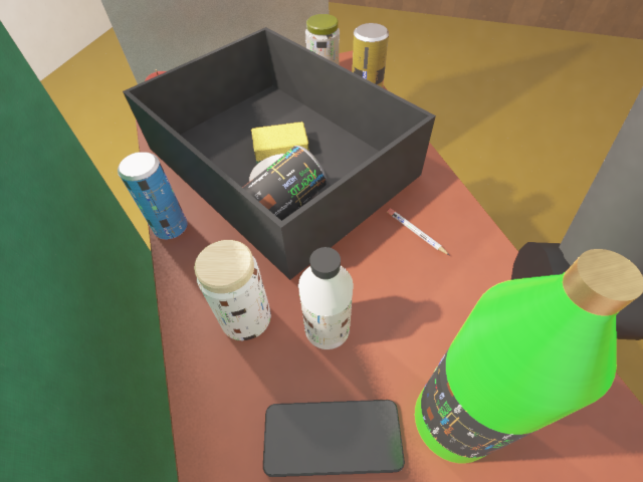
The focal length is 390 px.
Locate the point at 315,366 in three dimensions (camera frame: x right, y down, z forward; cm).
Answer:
(-0.7, 15.4, 48.3)

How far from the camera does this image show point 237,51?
2.416 feet

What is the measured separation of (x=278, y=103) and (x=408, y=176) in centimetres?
33.3

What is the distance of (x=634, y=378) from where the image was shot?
4.407 ft

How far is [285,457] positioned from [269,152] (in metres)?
0.469

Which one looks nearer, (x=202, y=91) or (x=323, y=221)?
(x=323, y=221)

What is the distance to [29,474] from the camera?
420 mm

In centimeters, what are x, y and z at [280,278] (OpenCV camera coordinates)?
(-5.8, 5.4, 55.9)

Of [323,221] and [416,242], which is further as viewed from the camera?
[416,242]

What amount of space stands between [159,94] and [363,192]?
15.92 inches

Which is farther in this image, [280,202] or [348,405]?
[280,202]

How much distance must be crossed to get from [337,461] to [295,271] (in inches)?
9.49

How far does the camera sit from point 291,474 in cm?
40.8

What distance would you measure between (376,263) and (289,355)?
7.13 inches

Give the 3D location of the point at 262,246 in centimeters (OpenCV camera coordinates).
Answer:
(-8.4, 0.8, 56.0)

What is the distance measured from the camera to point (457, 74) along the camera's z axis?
8.125 feet

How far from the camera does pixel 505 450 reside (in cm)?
42.3

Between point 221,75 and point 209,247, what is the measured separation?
17.94 inches

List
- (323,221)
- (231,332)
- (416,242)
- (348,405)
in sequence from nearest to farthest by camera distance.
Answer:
(348,405), (231,332), (323,221), (416,242)

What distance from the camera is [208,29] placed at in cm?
98.4

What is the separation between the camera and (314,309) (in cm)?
41.2

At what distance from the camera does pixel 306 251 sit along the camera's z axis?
54.1 centimetres

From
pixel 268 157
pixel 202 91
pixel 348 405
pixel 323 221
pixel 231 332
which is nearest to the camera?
pixel 348 405
